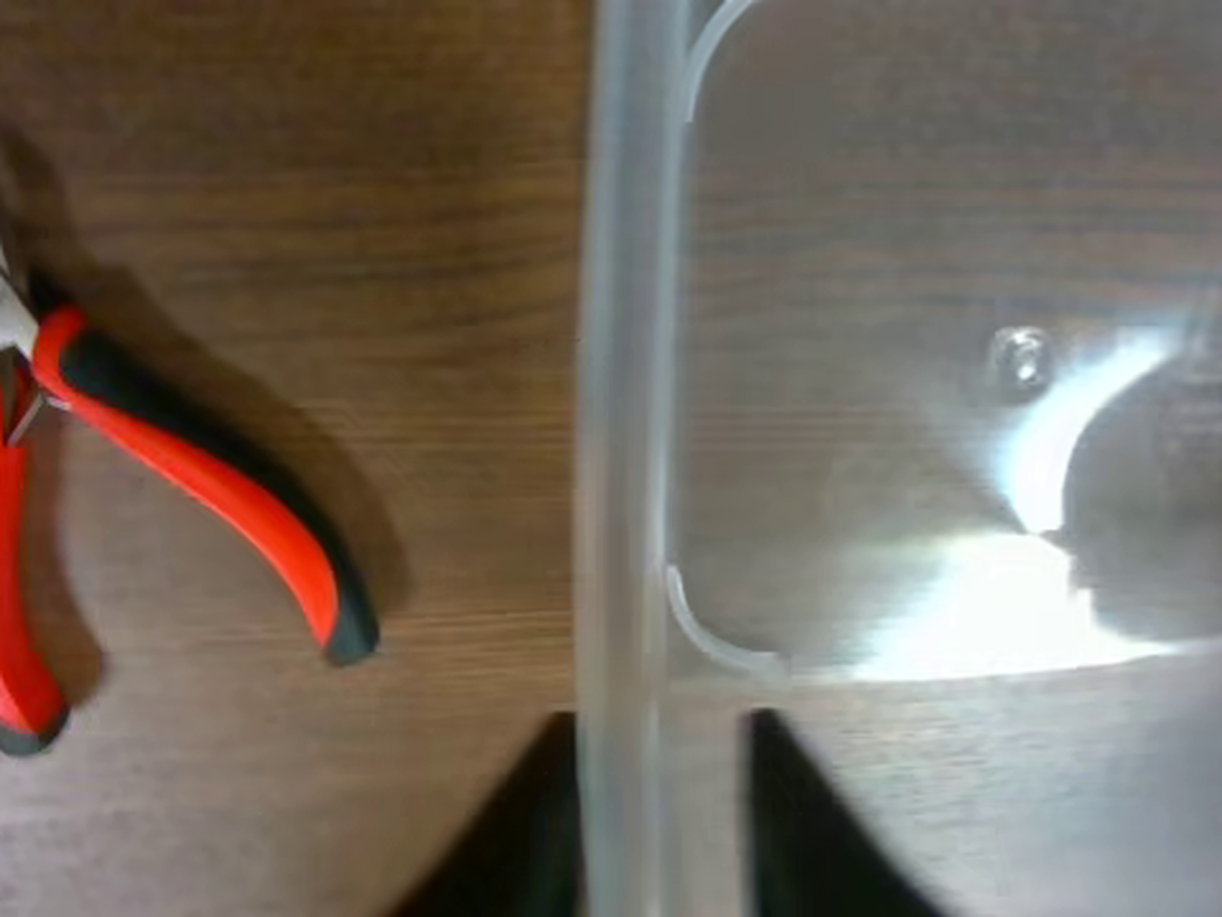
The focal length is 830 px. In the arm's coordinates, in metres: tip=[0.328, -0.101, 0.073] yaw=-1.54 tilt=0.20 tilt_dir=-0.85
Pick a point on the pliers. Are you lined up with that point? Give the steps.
Pliers: at (67, 365)
Where the gripper would land: (606, 490)
Error right in the image ≈ -0.093 m
Error up in the image ≈ 0.032 m
Image right, in the arm's axes = (cos(yaw), sin(yaw)) = (cos(-1.54), sin(-1.54)) = (0.031, -1.000)
Image up, in the arm's axes = (-sin(yaw), cos(yaw)) = (1.000, 0.031)
Move = error right × image right + error up × image up = -0.093 × (0.031, -1.000) + 0.032 × (1.000, 0.031) = (0.029, 0.094) m
Goal = tip + move = (0.328, -0.101) + (0.029, 0.094) = (0.357, -0.007) m
Length of the move = √(0.029² + 0.094²) = 0.098 m
Lined up (within 0.02 m)? 0.098 ≥ 0.02, so no
